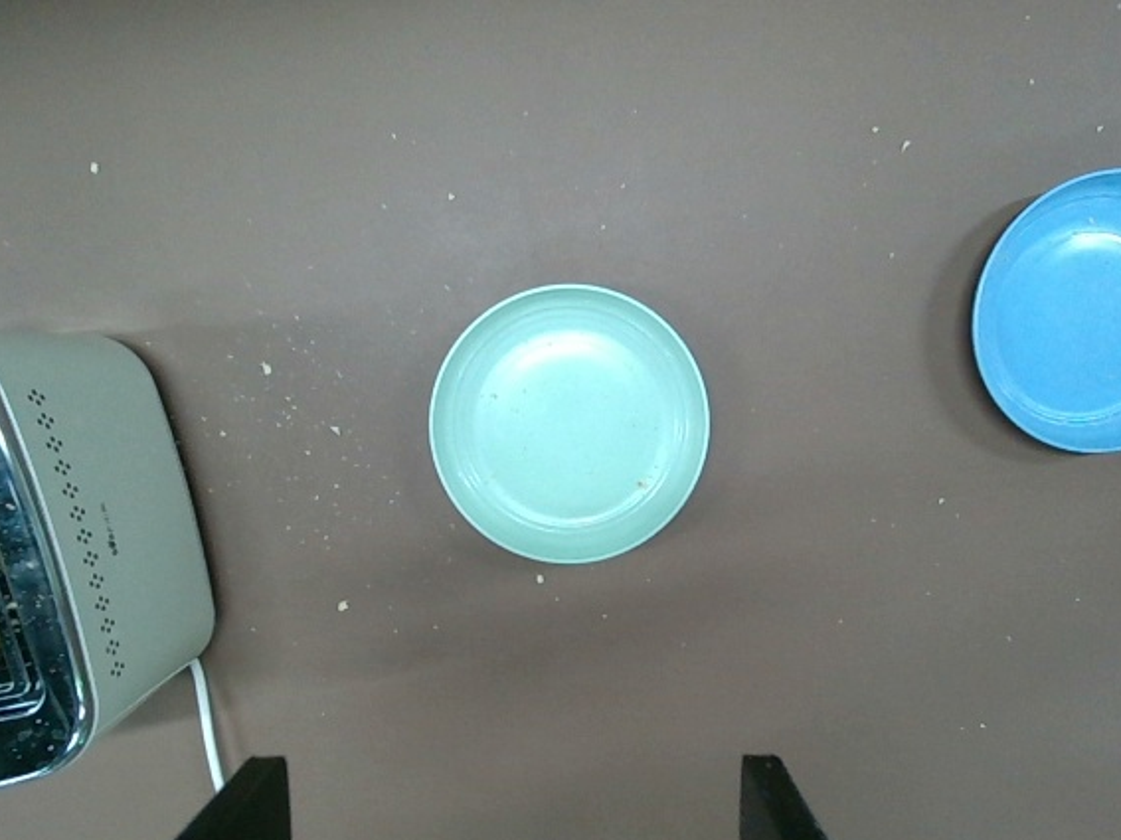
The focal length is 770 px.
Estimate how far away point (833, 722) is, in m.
0.605
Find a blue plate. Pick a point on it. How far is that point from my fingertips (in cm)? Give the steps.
Where the fingertips would meet: pixel (517, 772), depth ~ 16.4 cm
Blue plate: pixel (1090, 309), depth ~ 54.8 cm
Ahead = object depth - fingertip depth = 54.8 - 16.4 = 38.4 cm
Right of the fingertips ~ 38.9 cm
Down from the fingertips ~ -18.7 cm
Straight-line distance = sqrt(ahead**2 + right**2 + down**2) = sqrt(38.4**2 + 38.9**2 + (-18.7)**2) = 57.8 cm
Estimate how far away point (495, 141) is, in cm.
53.0
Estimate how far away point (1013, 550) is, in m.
0.585
